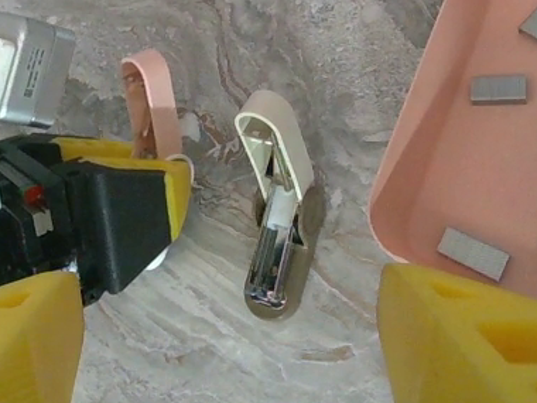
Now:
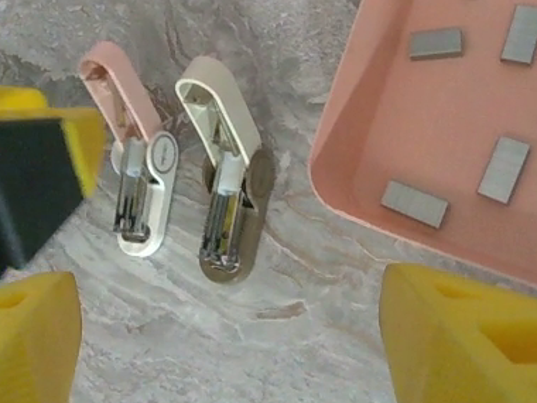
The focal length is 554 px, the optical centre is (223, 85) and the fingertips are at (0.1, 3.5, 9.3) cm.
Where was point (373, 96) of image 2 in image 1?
[432, 139]
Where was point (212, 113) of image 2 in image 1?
[267, 146]
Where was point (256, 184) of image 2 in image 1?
[307, 221]
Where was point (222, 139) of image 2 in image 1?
[275, 172]
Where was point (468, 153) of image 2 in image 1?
[531, 205]
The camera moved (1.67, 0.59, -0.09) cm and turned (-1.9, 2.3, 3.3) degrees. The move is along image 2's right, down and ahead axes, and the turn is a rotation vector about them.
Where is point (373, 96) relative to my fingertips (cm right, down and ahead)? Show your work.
Match in image 1: (432, 139)
Lens distortion: small
With the camera's turn undone = (432, 139) rotated by (1.9, -2.3, -3.3) degrees = (409, 109)
Shift in x = 409 - 373 = 36 px
Pixels from centre = 409 - 223 = 186 px
Depth = (focal length · move right - pixels from centre · move ahead) / shift = (554 · 1.67 - 186 · (-0.09)) / 36 = (925.18 - (-16.74)) / 36 = 941.92 / 36 = 26.2 cm
Right of the camera = (x - centre x) · depth / focal length = (373 - 223) · 26.2 / 554 = 7.1 cm
Down from the camera = (y - centre y) · depth / focal length = (96 - 85) · 26.2 / 554 = 0.5 cm
From the fingertips = (right, down, depth) - fingertips = (7.1, 0.5, 26.2) - (0.1, 3.5, 9.3) = (7.0, -3.0, 16.9) cm
Between the fingers? no
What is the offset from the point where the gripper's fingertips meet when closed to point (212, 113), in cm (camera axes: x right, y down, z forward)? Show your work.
Match in image 1: (267, 146)
Lens distortion: small
With the camera's turn undone = (267, 146) rotated by (1.9, -2.3, -3.3) degrees = (247, 125)
Shift in x = 247 - 212 = 35 px
Pixels from centre = 247 - 223 = 24 px
Depth = (focal length · move right - pixels from centre · move ahead) / shift = (554 · 1.67 - 24 · (-0.09)) / 35 = (925.18 - (-2.16)) / 35 = 927.34 / 35 = 26.5 cm
Right of the camera = (x - centre x) · depth / focal length = (212 - 223) · 26.5 / 554 = -0.5 cm
Down from the camera = (y - centre y) · depth / focal length = (113 - 85) · 26.5 / 554 = 1.3 cm
From the fingertips = (right, down, depth) - fingertips = (-0.5, 1.3, 26.5) - (0.1, 3.5, 9.3) = (-0.6, -2.2, 17.2) cm
Between the fingers? no
